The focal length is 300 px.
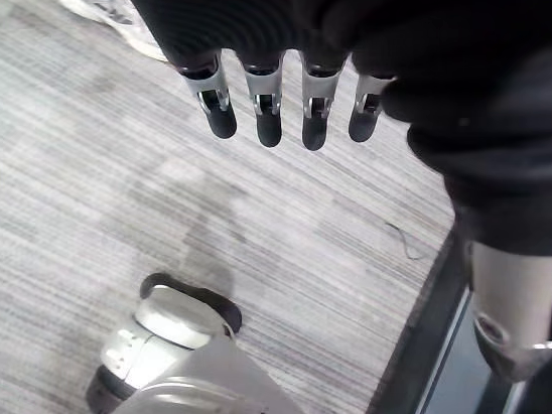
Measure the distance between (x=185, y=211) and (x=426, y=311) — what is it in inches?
19.88

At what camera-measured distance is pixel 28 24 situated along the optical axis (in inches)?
21.02

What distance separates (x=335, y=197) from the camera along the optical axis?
0.586 metres

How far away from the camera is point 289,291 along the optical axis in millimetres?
571

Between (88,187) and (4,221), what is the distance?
130 mm

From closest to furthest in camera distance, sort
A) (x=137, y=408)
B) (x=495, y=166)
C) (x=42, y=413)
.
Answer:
(x=495, y=166) < (x=137, y=408) < (x=42, y=413)

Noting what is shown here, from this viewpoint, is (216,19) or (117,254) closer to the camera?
(216,19)

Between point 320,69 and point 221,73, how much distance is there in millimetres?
43

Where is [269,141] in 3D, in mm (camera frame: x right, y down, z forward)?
(-4, -43, 202)

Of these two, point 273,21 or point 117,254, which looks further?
point 117,254

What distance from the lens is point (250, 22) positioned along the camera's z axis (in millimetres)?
81

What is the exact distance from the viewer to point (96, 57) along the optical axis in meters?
0.543

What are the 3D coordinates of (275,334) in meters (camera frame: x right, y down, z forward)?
(0.000, 0.238, 0.563)

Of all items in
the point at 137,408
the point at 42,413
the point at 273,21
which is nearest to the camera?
the point at 273,21

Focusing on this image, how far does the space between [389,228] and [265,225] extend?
24.8 cm

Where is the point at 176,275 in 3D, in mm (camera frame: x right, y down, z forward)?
(-171, 120, 549)

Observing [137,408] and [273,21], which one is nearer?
[273,21]

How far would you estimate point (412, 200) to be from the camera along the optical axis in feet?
1.976

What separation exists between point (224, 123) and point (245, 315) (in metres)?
0.460

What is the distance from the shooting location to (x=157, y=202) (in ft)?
1.793

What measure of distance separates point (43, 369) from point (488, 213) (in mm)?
666

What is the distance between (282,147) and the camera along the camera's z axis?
0.576 meters

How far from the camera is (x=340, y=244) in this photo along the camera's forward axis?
58.4cm
